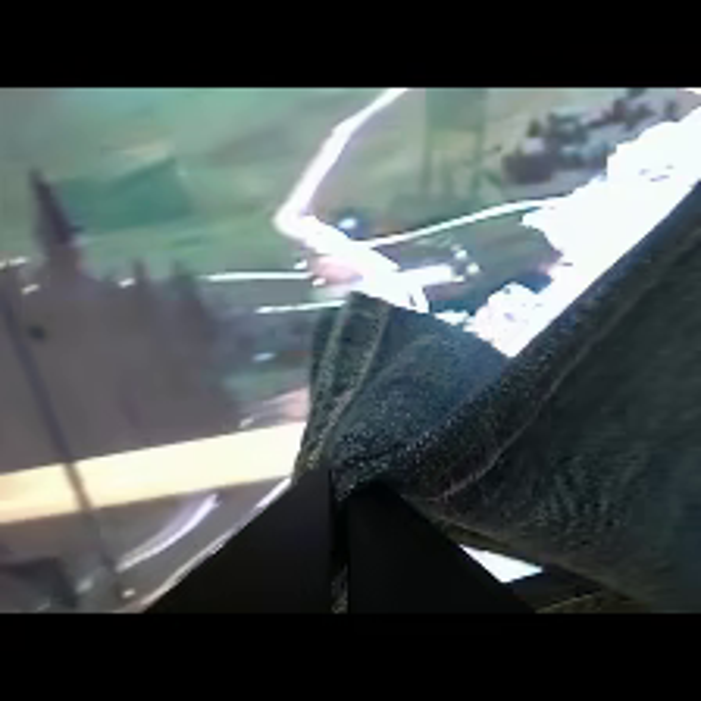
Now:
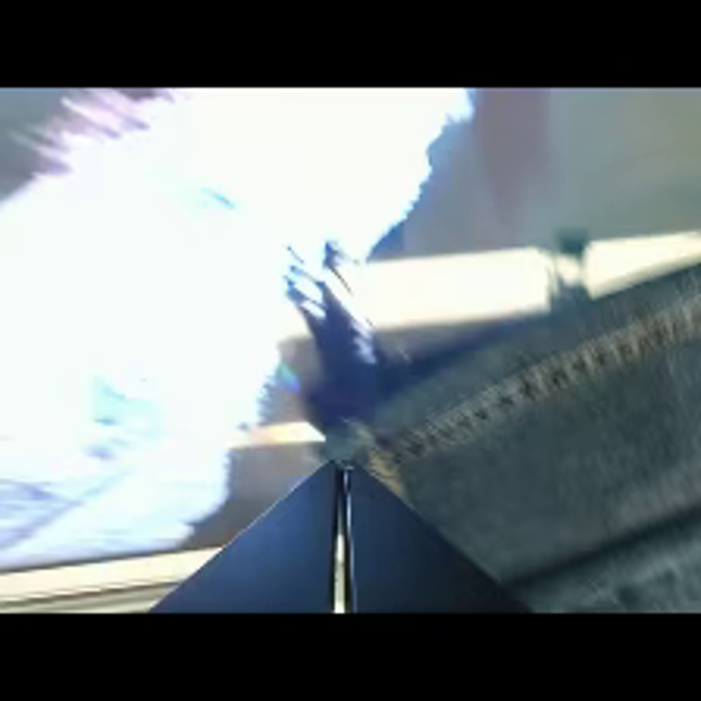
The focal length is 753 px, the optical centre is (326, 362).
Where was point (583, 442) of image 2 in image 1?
out of view
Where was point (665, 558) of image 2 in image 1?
out of view
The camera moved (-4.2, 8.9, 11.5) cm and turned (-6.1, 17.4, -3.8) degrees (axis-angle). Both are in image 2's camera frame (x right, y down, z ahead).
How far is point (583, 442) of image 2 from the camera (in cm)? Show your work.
Same point in image 1: out of view, so can't triangulate
Depth by eye ≈ 24.0 cm
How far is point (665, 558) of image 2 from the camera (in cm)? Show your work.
Same point in image 1: out of view, so can't triangulate
Depth by eye ≈ 25.4 cm
